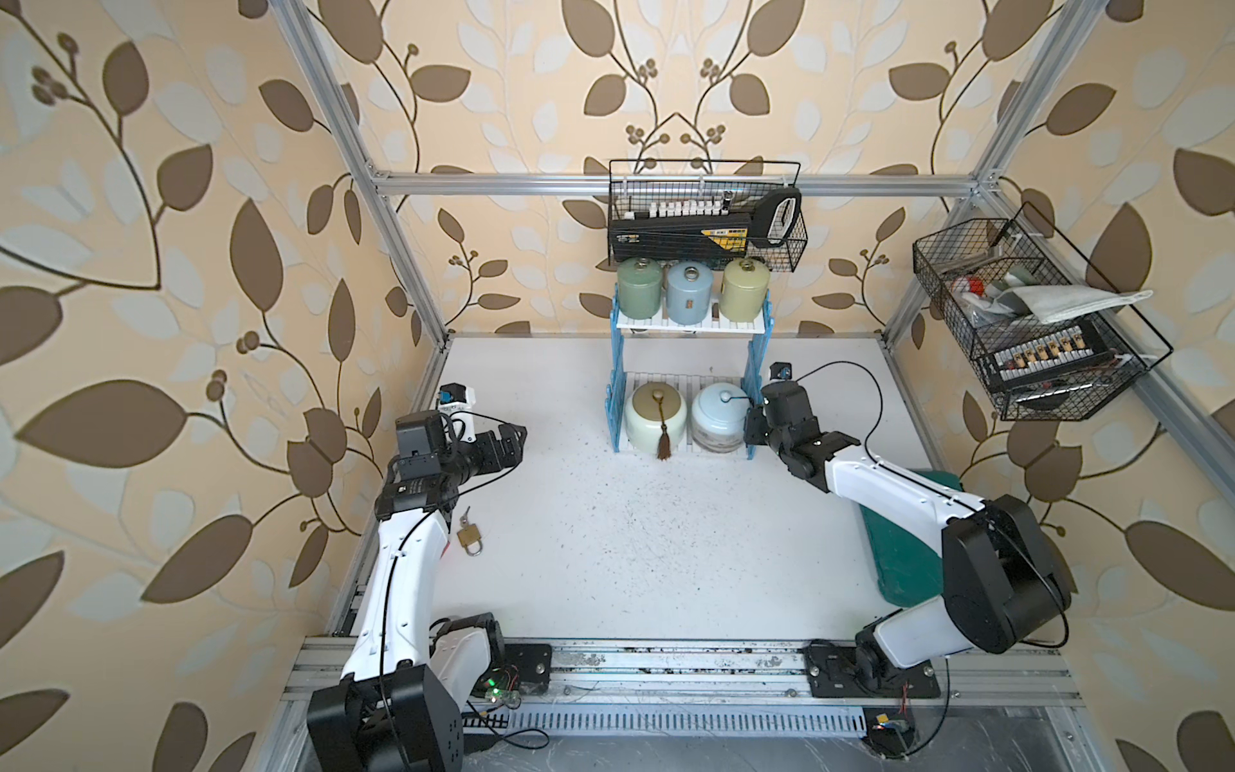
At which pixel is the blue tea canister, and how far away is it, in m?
(689, 289), 0.810 m
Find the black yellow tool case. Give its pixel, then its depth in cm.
(736, 235), 83.5 cm
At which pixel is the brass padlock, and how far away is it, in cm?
(469, 536), 89.3 cm
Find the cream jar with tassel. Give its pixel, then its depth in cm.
(655, 412), 92.8 cm
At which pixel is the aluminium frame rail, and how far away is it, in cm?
(372, 186), 93.2 cm
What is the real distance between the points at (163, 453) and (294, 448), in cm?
20.0
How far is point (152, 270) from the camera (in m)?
0.541
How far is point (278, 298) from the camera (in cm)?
72.6
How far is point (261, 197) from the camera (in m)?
0.689
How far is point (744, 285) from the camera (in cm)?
81.5
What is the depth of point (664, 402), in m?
0.941
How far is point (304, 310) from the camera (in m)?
0.785
